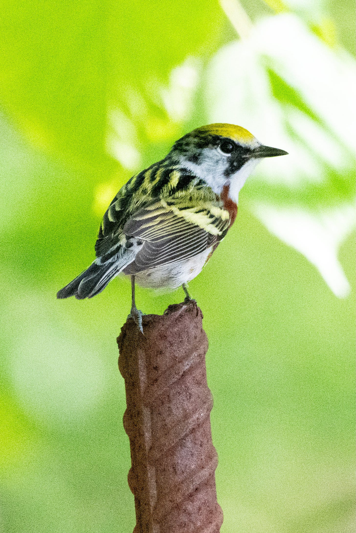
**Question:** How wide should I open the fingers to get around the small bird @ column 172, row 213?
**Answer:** roughly 46 mm

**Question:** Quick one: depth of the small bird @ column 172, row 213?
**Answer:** 317 mm or so.

